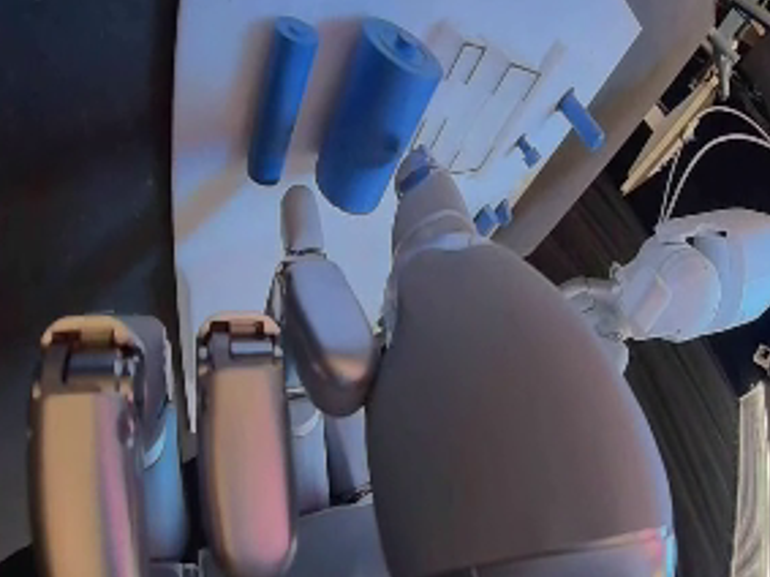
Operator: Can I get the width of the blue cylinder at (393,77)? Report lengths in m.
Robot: About 0.031 meters.
